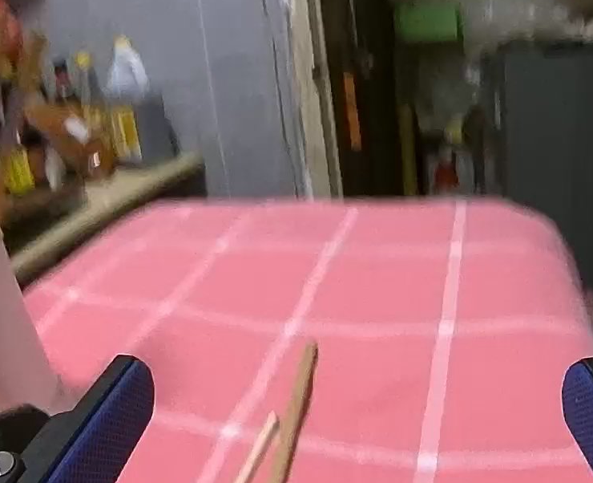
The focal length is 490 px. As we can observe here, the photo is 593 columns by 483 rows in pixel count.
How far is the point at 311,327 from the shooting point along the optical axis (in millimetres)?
341

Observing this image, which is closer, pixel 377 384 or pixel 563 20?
pixel 377 384

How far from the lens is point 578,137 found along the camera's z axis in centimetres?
101.5

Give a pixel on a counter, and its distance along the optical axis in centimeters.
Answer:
(101,212), 69.7 centimeters

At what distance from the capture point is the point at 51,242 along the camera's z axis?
0.608m

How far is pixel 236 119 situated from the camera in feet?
2.949

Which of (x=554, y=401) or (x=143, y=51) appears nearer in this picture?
(x=554, y=401)

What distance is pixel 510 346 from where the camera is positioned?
0.910ft

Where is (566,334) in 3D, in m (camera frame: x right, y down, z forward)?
(0.168, 0.061, 0.274)

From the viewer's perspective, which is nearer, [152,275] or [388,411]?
[388,411]

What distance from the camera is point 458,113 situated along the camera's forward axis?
75.89 inches

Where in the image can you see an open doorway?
[478, 3]

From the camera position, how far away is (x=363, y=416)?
0.256m

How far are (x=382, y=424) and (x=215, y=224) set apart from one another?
32.6 cm

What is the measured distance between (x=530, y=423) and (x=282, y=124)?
0.738m

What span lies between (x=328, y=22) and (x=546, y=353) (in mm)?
790

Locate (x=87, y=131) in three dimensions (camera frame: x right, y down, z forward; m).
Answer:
(-0.418, -0.211, 0.899)

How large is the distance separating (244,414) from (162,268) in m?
0.212

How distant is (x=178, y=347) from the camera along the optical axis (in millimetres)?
339
